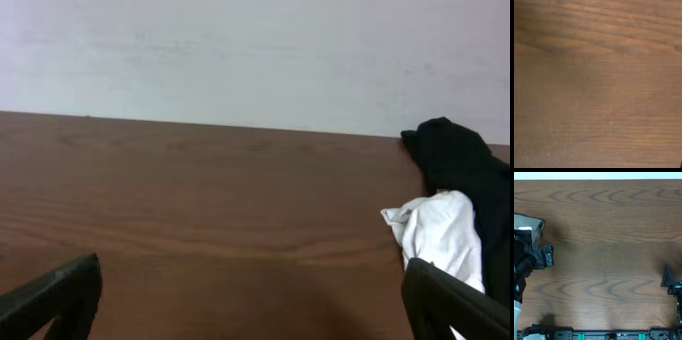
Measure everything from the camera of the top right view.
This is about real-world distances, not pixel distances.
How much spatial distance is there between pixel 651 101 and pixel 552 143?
12.6 centimetres

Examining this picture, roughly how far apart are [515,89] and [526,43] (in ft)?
0.187

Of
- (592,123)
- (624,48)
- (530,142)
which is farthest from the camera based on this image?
(624,48)

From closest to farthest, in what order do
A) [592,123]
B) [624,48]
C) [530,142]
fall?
[530,142] < [592,123] < [624,48]

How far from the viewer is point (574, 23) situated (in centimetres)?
35.4

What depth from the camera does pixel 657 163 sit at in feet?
1.128

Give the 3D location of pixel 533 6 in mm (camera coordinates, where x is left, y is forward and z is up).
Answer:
(79, 342, 94)

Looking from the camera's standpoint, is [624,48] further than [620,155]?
Yes

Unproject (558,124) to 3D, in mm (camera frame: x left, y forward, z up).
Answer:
(44, 318, -44)

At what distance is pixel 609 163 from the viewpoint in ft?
1.072

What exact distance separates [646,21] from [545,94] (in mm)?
163

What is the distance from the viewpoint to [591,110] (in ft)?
1.096

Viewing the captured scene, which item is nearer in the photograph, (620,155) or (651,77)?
(620,155)

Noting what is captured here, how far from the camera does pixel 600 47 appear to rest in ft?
1.169

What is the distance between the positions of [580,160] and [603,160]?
0.025m

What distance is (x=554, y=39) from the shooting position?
1.117 ft

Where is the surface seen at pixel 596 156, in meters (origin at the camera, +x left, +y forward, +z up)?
(0.003, 0.324, -0.077)

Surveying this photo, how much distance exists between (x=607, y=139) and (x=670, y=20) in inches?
7.02

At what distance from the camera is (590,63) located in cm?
34.8

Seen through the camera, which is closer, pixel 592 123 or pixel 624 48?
pixel 592 123

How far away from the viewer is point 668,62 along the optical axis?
0.380m

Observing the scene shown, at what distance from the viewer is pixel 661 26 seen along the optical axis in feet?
1.282

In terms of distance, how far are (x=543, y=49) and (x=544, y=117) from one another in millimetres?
79
